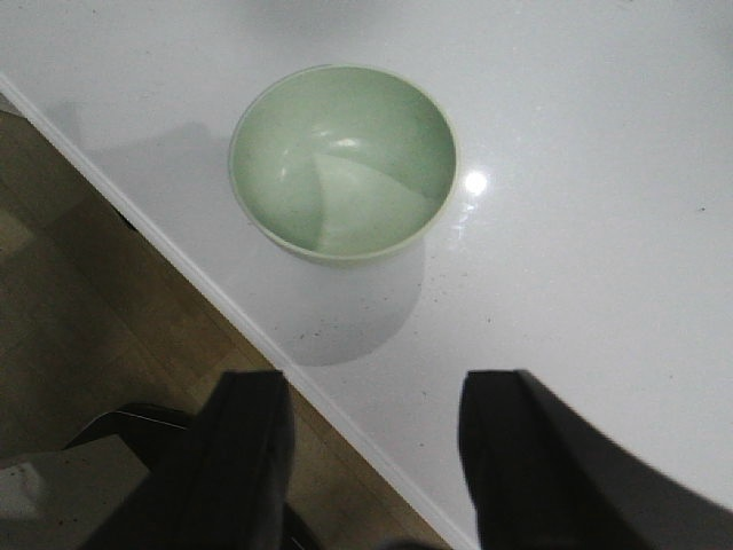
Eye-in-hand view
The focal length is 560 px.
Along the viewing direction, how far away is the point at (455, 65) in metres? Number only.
0.429

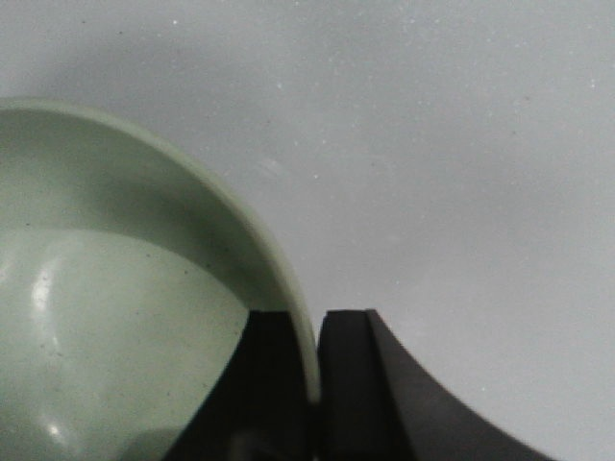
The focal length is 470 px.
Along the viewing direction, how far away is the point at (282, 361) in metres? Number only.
0.091

